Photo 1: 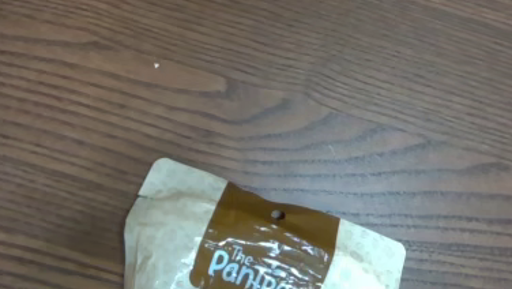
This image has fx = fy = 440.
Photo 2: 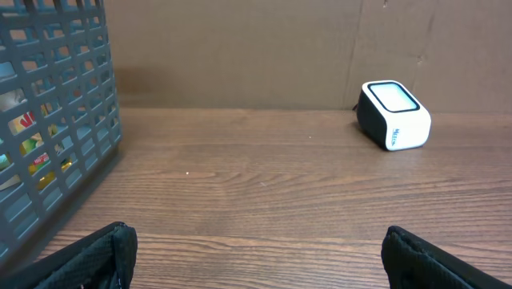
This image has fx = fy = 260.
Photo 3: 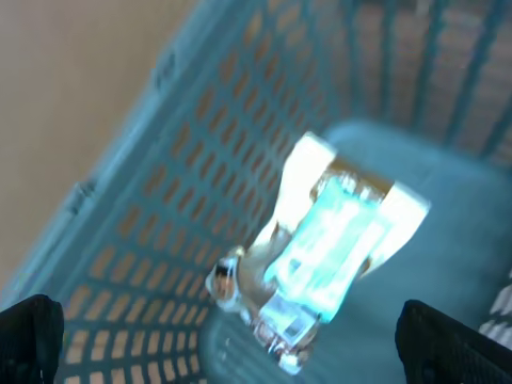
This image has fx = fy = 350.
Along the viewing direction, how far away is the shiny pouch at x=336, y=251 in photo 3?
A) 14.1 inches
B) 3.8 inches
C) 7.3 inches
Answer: A
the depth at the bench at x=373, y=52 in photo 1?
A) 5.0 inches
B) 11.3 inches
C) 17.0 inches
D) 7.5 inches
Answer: B
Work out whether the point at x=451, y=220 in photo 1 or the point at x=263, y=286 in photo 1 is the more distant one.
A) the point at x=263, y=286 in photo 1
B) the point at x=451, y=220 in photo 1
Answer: B
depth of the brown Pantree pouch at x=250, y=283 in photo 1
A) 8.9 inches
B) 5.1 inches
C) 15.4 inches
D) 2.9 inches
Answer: A
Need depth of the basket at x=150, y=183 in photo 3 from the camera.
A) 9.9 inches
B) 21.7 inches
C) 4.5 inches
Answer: A
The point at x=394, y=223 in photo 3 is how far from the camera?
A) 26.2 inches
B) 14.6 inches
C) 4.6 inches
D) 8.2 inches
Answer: B
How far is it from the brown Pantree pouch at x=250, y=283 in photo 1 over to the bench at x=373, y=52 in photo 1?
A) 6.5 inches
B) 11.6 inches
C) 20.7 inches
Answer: A
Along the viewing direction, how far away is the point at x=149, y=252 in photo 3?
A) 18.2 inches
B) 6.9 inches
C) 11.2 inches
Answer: C
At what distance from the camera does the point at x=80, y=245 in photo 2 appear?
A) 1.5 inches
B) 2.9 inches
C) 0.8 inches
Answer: B
